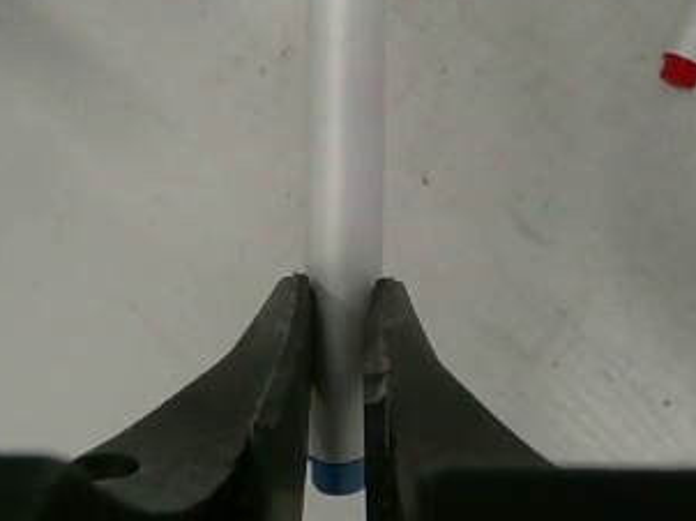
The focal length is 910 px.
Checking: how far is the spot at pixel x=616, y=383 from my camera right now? approximately 25.7 cm
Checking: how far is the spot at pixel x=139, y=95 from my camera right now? approximately 33.4 cm
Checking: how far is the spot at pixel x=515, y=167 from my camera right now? approximately 26.8 cm
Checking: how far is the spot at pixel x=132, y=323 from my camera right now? approximately 33.9 cm
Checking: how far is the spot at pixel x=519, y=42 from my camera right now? approximately 26.6 cm
